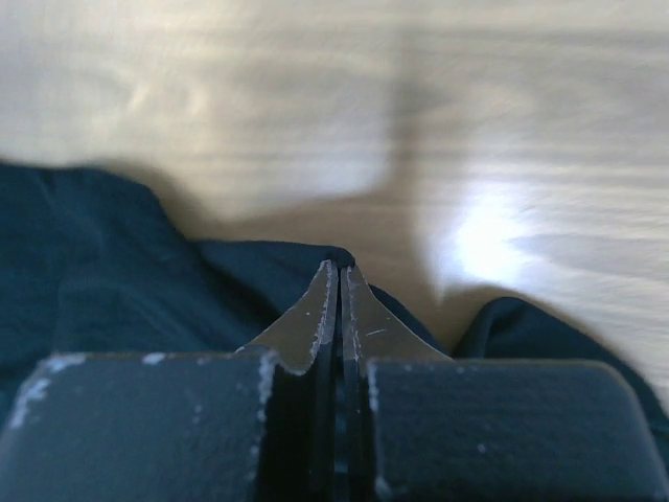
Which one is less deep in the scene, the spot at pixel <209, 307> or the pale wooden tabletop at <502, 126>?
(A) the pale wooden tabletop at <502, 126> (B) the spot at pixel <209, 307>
A
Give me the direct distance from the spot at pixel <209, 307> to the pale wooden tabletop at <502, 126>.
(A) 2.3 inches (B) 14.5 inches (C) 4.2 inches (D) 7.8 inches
D
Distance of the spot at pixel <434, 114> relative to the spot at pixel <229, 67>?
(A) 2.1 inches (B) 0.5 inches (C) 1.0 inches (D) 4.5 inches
D
